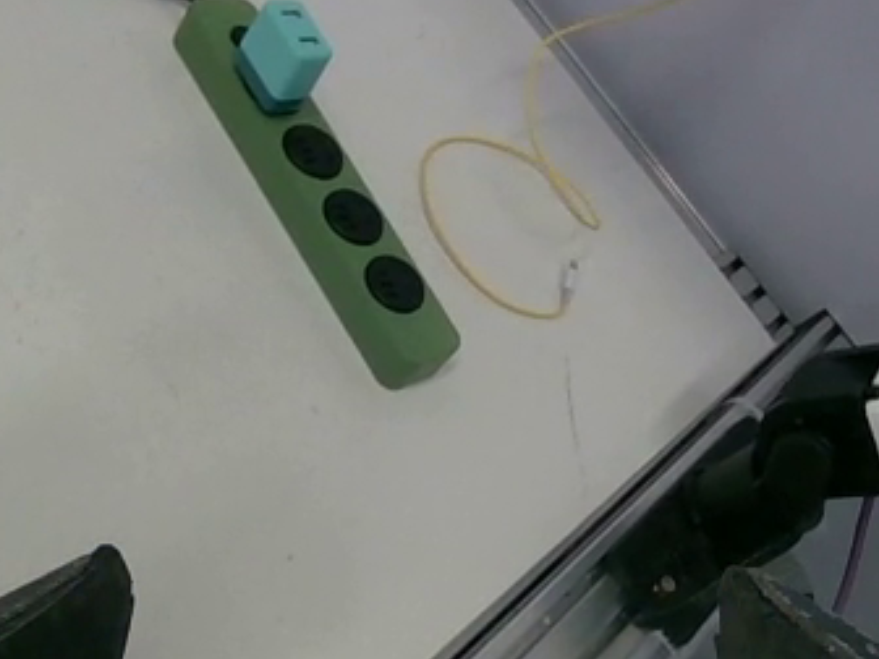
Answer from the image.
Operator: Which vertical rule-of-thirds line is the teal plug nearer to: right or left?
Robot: Left.
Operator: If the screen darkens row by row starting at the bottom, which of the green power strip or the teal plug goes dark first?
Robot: The green power strip.
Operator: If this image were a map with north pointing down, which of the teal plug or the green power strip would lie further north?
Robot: The green power strip.
